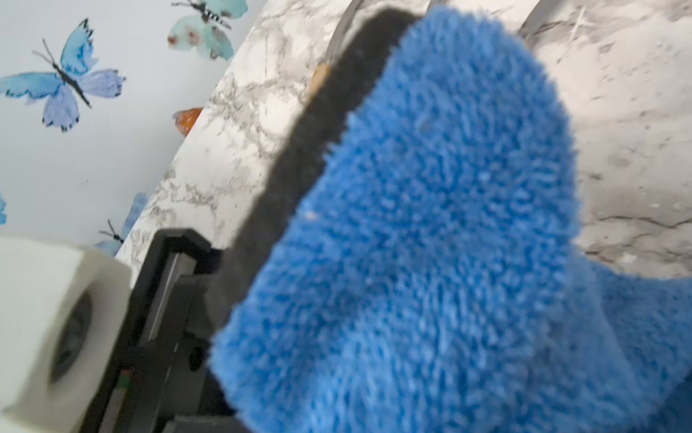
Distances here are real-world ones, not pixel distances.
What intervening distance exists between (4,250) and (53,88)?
60.2 centimetres

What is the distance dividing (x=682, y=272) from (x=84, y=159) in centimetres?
69.5

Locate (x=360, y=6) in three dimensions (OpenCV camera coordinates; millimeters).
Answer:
(20, -234, 454)

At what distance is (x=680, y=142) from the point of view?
0.187 meters

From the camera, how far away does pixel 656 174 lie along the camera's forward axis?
0.625ft

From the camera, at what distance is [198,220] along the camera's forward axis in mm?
500

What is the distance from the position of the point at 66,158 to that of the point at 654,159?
0.685 meters

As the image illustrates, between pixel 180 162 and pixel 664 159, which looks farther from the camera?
pixel 180 162

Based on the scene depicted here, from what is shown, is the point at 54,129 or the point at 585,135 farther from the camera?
the point at 54,129

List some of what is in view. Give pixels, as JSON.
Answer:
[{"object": "rag", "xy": [420, 271]}]

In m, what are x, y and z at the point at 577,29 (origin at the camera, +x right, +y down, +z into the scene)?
(0.170, -0.128, 0.254)

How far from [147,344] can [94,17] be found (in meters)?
0.574

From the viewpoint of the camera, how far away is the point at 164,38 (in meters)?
0.623

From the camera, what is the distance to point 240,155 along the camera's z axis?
497 mm

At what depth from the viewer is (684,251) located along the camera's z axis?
172 mm

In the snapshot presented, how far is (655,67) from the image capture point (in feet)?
0.688

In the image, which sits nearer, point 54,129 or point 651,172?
point 651,172

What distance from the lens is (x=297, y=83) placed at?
475 mm
